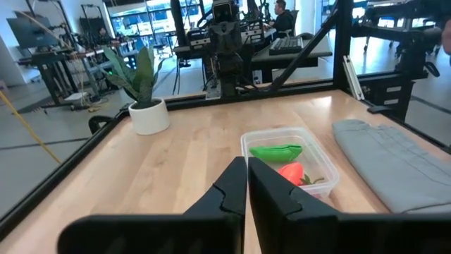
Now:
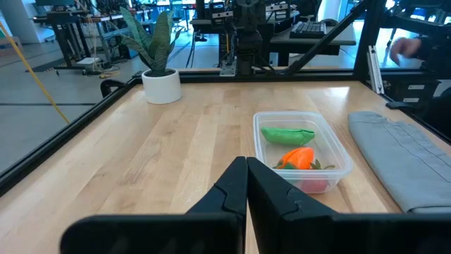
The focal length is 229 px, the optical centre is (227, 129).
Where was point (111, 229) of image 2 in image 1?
on the gripper
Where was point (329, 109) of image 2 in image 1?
[314, 120]
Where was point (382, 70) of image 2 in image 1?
[359, 76]
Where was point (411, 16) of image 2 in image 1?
[378, 24]
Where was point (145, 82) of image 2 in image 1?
[132, 115]
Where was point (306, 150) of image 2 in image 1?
[295, 166]
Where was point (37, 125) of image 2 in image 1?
[27, 167]
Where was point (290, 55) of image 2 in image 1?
[273, 71]
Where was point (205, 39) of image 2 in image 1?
[189, 64]
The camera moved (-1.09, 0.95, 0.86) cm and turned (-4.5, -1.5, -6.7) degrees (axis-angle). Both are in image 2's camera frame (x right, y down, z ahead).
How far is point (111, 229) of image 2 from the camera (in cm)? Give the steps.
Same point in image 1: it moves with the camera, so can't triangulate
Estimated depth ≈ 3.5 cm
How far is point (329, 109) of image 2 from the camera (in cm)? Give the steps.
Same point in image 1: (314, 120)
Lens distortion: small
With the camera's turn undone = (314, 120) rotated by (4.5, 1.5, 6.7) degrees = (323, 112)
Shift in x = 323 − 329 = -6 px, too small to triangulate
Estimated depth ≈ 53.7 cm
